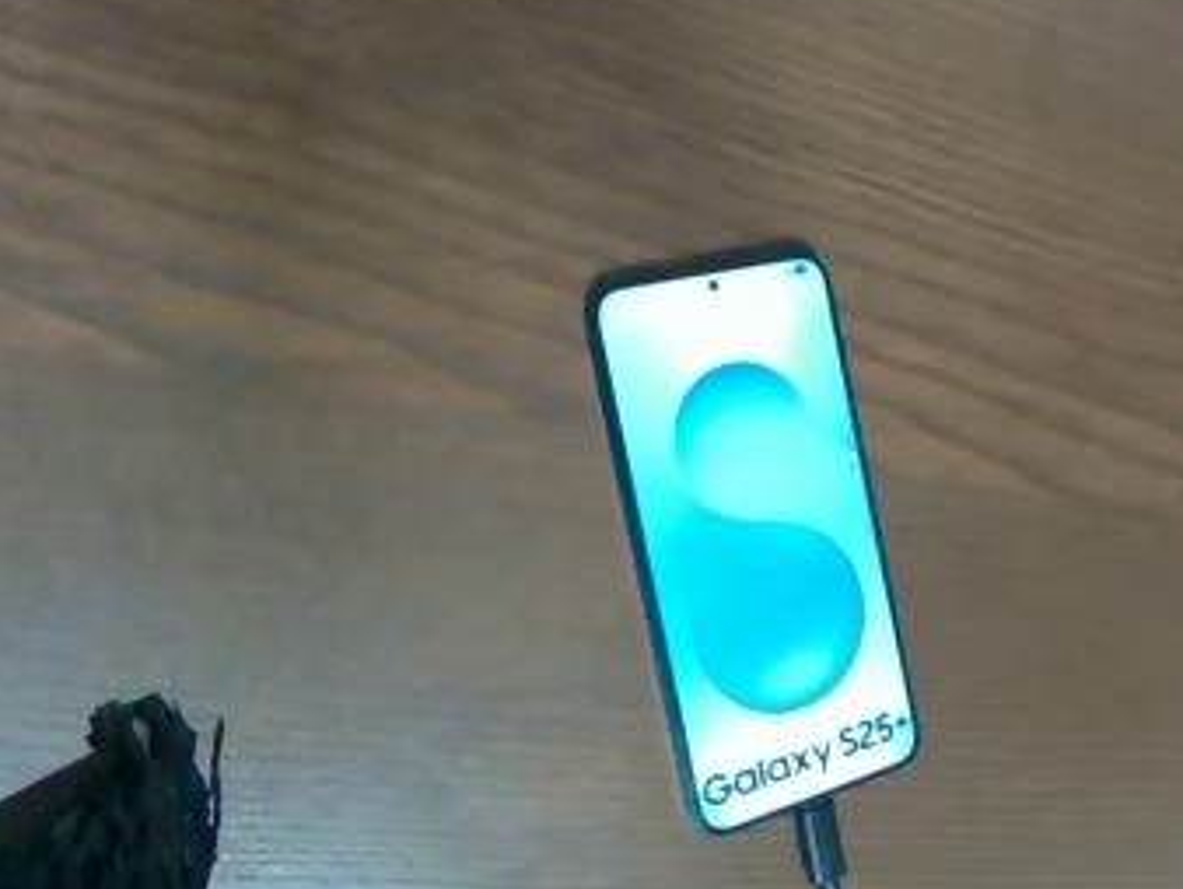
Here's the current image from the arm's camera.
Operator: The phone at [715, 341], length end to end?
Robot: 0.159 metres
